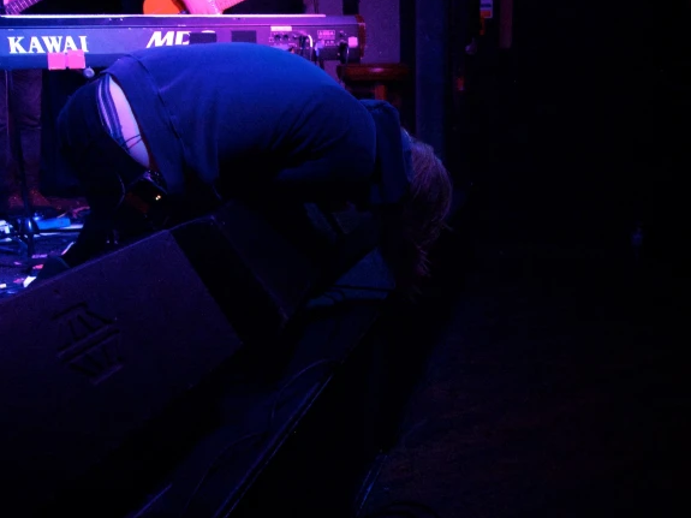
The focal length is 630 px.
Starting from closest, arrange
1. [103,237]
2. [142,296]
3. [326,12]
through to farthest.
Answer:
1. [142,296]
2. [103,237]
3. [326,12]

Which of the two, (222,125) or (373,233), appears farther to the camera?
(373,233)

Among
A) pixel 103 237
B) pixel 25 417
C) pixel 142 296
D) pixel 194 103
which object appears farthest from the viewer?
pixel 103 237

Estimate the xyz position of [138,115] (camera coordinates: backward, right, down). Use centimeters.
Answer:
(-129, -41, -29)

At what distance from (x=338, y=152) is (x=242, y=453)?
0.70 meters

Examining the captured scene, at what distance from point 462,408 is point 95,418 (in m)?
1.63

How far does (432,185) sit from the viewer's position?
192 centimetres

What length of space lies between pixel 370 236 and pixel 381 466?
0.75 metres

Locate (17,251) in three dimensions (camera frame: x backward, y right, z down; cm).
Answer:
(-307, -152, -4)

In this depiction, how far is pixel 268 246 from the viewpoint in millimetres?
1450

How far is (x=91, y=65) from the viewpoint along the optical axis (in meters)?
2.44

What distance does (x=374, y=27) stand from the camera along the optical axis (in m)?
4.45

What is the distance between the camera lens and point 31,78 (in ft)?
13.1

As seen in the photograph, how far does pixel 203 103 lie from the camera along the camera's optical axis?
4.26 feet

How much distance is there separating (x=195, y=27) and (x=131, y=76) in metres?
1.36

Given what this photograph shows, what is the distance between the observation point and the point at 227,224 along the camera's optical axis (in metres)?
1.32

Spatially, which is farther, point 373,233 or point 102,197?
point 373,233

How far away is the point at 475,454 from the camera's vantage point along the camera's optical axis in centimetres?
199

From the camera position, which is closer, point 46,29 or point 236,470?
point 236,470

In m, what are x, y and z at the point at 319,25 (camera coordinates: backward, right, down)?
(-2.77, -0.11, -1.03)

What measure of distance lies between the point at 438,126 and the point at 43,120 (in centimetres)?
257

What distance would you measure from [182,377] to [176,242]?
248mm

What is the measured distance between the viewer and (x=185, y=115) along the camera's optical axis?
130 centimetres
